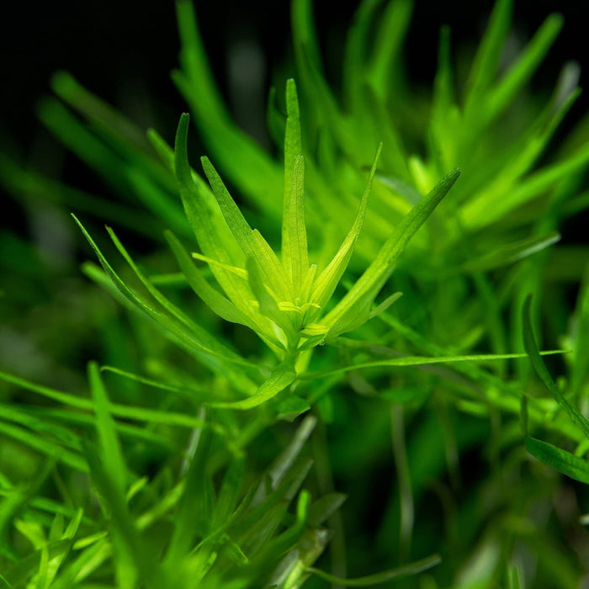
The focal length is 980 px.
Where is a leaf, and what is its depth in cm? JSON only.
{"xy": [416, 363], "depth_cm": 12.6}
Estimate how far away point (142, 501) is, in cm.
14.6
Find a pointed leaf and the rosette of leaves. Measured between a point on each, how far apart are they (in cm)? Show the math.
Pointed leaf: pixel (289, 165), depth ≈ 13.1 cm
Rosette of leaves: pixel (262, 273), depth ≈ 12.9 cm
Difference across the image ≈ 1.5 cm
Depth difference = 13.1 - 12.9 = 0.2 cm
Distance = sqrt(difference across the image^2 + depth difference^2) = sqrt(1.5^2 + 0.2^2) = 1.5 cm
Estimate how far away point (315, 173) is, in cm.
15.6
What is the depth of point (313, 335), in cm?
12.6
